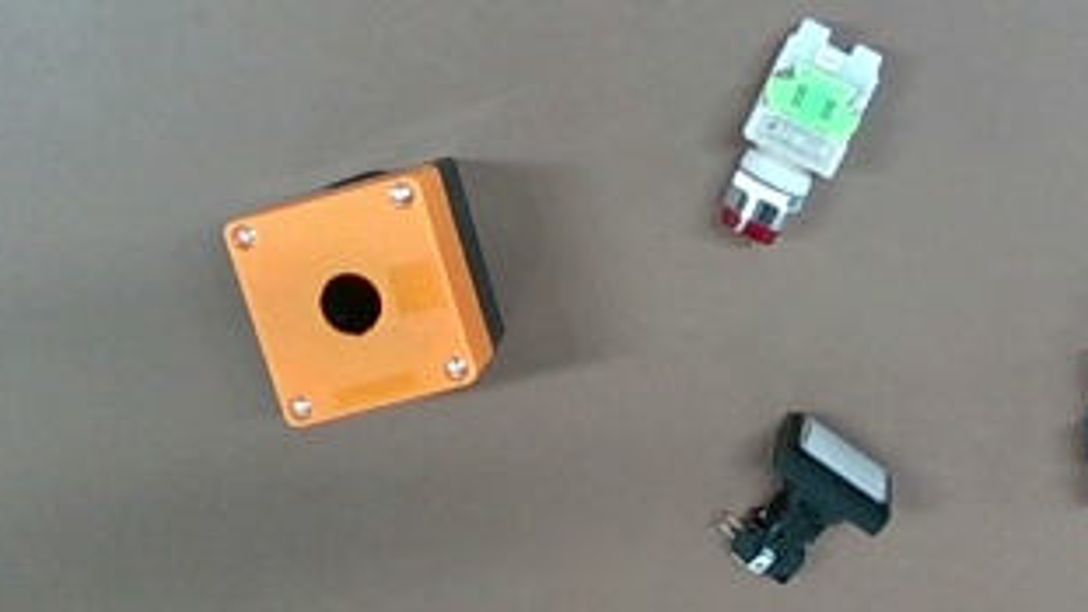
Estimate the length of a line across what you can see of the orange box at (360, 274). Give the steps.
True span ≈ 7.7 cm
Edges: (336, 188), (397, 399)
Span in pixels = √((397 - 336)² + (399 - 188)²) = 220 px
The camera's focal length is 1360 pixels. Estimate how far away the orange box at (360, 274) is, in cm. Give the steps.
Distance = focal length × true span / span in pixels = 1360 × 7.7 / 220 = 47.6 cm
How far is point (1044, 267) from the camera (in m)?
0.536
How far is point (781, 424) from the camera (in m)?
0.547
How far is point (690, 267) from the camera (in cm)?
53.5
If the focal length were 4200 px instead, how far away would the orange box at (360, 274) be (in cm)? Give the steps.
Distance = focal length × true span / span in pixels = 4200 × 7.7 / 220 = 147.0 cm
